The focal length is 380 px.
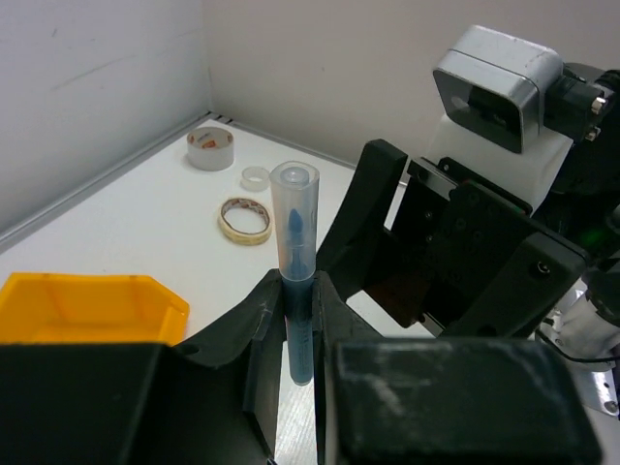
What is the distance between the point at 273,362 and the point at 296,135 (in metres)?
0.799

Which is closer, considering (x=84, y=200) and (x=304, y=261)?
(x=304, y=261)

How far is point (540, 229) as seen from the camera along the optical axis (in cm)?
14.8

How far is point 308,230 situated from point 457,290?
0.109 metres

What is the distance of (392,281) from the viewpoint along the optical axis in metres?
0.221

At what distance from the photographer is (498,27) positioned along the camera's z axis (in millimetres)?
595

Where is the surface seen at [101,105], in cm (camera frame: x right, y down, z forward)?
(-36.0, -22.5, 63.8)

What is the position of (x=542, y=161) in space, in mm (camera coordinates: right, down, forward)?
(92, -30, 150)

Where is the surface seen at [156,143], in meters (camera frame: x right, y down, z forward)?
(-0.316, -0.189, 0.760)

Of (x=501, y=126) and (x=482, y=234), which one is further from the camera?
(x=482, y=234)

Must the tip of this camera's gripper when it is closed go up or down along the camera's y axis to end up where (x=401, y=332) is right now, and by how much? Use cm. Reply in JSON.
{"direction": "down", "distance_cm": 10.8}

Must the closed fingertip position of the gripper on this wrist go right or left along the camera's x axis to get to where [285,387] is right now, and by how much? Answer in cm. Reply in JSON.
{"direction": "left", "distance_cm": 2.5}

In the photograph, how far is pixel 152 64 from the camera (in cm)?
70.4

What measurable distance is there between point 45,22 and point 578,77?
0.645 meters

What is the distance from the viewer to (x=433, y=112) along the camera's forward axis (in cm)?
71.4

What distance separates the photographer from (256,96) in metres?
0.842

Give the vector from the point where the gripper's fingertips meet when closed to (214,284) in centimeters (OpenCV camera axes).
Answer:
(-12.6, 4.7, 35.9)

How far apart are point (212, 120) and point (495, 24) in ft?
1.856

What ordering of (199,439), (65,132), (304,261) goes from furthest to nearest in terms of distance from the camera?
(65,132) → (304,261) → (199,439)

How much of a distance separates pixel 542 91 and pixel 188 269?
18.66 inches

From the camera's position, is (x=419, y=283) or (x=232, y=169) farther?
(x=232, y=169)

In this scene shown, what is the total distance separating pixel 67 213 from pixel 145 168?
0.155 m

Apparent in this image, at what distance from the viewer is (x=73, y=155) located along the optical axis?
0.624 metres

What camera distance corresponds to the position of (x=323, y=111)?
801mm

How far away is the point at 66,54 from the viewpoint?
0.554 metres

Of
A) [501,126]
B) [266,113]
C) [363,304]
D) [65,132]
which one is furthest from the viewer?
[266,113]

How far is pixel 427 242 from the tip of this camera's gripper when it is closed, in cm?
8.4
